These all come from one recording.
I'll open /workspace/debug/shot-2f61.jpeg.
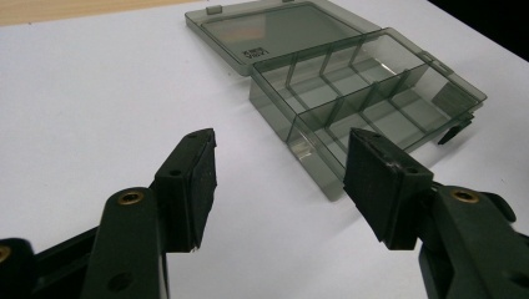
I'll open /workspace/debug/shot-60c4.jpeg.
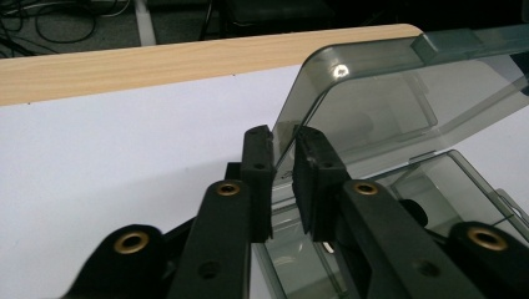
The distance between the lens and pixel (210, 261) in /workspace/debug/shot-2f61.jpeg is 0.172 metres.
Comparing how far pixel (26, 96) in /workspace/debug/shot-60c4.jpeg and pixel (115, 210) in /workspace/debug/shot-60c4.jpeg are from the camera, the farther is pixel (26, 96) in /workspace/debug/shot-60c4.jpeg.
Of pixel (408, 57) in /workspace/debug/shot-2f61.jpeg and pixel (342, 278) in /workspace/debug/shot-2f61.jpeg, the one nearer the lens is pixel (342, 278) in /workspace/debug/shot-2f61.jpeg.
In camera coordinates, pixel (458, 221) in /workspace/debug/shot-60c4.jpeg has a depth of 0.244 metres.
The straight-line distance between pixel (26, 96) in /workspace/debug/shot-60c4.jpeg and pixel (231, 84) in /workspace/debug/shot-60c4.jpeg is 0.211 metres.
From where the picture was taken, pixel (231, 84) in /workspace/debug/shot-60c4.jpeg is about 0.306 metres away.
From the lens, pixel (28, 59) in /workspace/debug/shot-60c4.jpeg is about 0.308 metres away.
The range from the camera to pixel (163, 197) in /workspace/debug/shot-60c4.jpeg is 0.217 metres.
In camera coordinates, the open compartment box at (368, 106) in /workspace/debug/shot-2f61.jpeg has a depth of 0.285 metres.
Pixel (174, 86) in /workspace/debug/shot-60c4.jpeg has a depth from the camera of 0.290 metres.
